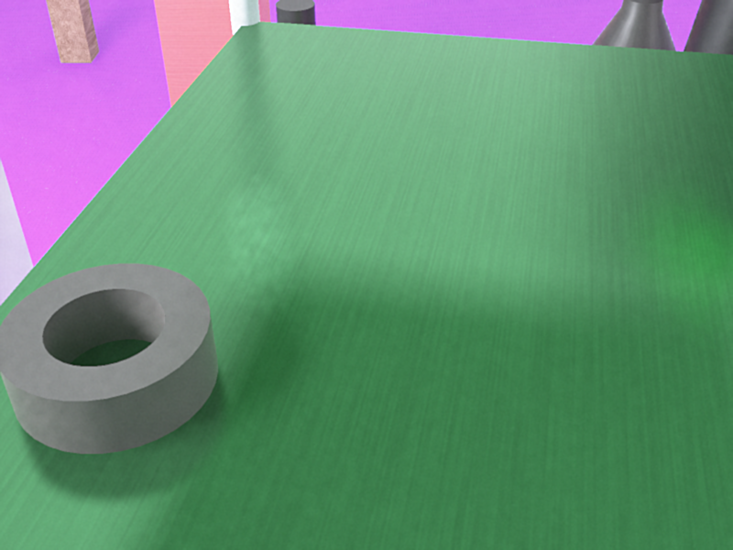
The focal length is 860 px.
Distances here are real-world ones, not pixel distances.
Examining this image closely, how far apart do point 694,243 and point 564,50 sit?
164 millimetres

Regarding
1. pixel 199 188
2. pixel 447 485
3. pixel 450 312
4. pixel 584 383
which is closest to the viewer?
pixel 447 485

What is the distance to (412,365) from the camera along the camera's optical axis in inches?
9.62

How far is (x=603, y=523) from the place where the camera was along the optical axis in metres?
0.201

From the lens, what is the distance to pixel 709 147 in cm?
34.3

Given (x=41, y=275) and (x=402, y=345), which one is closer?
(x=402, y=345)

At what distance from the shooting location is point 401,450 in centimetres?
21.9

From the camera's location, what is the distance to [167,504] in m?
0.207

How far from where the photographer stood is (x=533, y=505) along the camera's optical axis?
0.205 metres

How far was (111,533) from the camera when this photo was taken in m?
0.200

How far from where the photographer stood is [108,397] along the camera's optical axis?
209 millimetres

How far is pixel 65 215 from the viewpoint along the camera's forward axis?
209.1 cm

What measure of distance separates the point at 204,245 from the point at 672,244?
158 millimetres

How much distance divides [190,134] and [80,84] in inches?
99.46

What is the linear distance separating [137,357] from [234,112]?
17.7cm

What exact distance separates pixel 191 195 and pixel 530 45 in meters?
0.201

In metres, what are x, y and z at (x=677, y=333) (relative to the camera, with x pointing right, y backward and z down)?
(0.092, -0.254, 0.017)

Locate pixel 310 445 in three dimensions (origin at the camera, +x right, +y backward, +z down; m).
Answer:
(-0.014, -0.221, 0.044)

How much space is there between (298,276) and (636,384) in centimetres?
10.9

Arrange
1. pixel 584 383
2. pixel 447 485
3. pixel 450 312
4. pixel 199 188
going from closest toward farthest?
pixel 447 485 → pixel 584 383 → pixel 450 312 → pixel 199 188

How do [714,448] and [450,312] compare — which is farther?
[450,312]

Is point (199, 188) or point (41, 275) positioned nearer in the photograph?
point (41, 275)

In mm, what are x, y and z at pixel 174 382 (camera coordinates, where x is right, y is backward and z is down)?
(-49, -218, 27)
